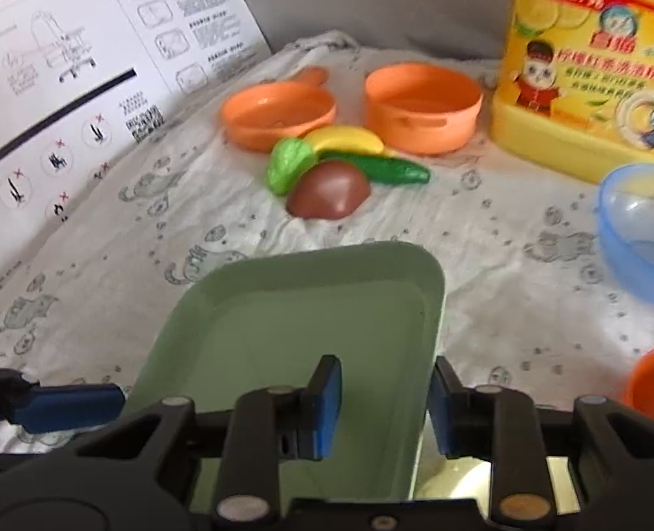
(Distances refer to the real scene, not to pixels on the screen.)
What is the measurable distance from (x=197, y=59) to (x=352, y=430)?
18.84 inches

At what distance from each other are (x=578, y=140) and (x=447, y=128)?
0.095m

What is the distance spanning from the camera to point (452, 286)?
0.848 feet

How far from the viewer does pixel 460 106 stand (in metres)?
0.359

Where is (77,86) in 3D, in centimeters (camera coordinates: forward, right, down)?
(38.8, -24.1, -16.5)

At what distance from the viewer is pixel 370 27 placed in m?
0.498

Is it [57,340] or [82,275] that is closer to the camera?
[57,340]

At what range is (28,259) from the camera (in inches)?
12.43

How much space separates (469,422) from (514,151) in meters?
0.292

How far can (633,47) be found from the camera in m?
0.235

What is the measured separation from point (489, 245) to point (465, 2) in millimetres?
295

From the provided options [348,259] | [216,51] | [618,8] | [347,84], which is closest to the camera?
[348,259]

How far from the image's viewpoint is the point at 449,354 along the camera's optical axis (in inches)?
9.05

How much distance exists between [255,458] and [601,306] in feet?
0.773

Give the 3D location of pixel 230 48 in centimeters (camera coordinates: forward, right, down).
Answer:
(53.9, -12.3, -26.3)

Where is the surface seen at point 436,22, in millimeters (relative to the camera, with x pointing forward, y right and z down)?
(453, 111, -258)

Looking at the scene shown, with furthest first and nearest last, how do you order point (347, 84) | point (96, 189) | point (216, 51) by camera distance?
1. point (216, 51)
2. point (347, 84)
3. point (96, 189)

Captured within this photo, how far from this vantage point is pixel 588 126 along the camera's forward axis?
0.943 ft

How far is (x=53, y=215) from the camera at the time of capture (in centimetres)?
36.3

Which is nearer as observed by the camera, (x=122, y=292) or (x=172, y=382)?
(x=172, y=382)

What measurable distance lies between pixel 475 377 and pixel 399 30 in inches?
16.12

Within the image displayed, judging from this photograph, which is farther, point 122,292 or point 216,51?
point 216,51

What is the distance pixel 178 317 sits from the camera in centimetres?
19.2
